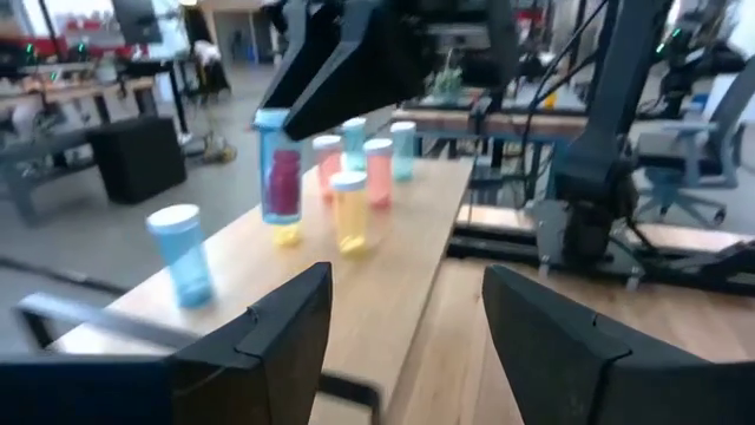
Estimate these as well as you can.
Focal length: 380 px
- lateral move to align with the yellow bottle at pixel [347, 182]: 3.4 centimetres left
